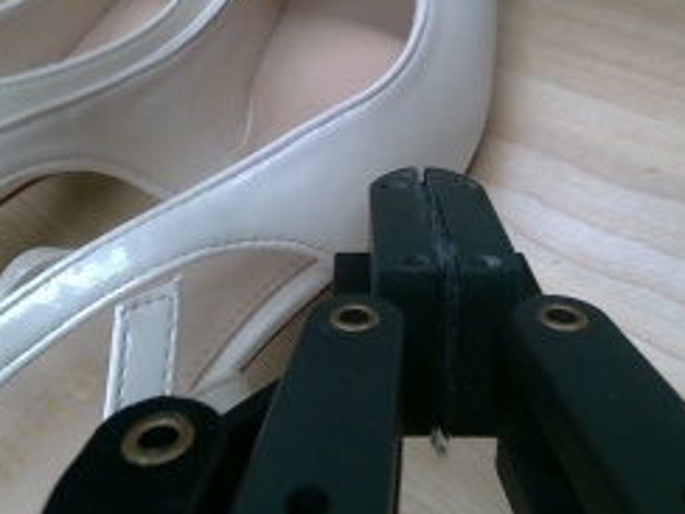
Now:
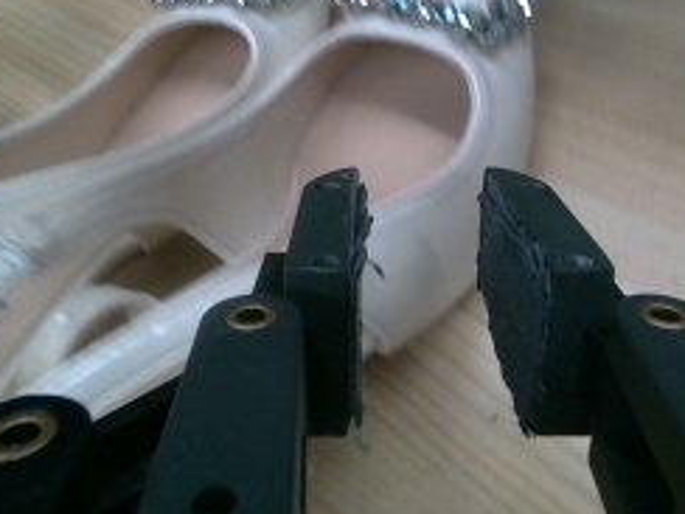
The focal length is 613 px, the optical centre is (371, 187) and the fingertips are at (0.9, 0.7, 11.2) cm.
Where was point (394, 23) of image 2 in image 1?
out of view
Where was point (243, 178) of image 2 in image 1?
[184, 113]
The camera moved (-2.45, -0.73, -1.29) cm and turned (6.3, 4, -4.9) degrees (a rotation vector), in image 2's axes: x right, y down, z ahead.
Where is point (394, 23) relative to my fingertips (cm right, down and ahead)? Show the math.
Same point in image 1: out of view, so can't triangulate
Estimated depth ≈ 17.9 cm
Right of the camera = (x - centre x) * depth / focal length = (394 - 371) * 17.9 / 613 = 0.7 cm
Down from the camera = (y - centre y) * depth / focal length = (23 - 187) * 17.9 / 613 = -4.8 cm
Offset = (right, down, depth) - fingertips = (0.7, -4.8, 17.9) - (0.9, 0.7, 11.2) = (-0.2, -5.5, 6.7) cm
Would the fingertips close on that exact spot? no
